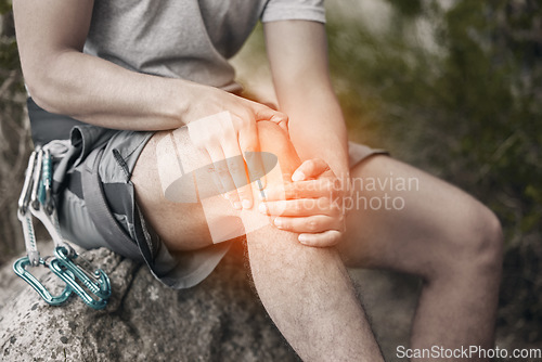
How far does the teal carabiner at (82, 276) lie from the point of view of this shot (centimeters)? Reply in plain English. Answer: I'd estimate 101.5 cm.
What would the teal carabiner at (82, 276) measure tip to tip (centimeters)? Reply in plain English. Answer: Roughly 9.3 cm.
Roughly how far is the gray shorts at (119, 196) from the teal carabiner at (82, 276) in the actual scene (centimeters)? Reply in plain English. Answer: Looks like 12.0 cm.
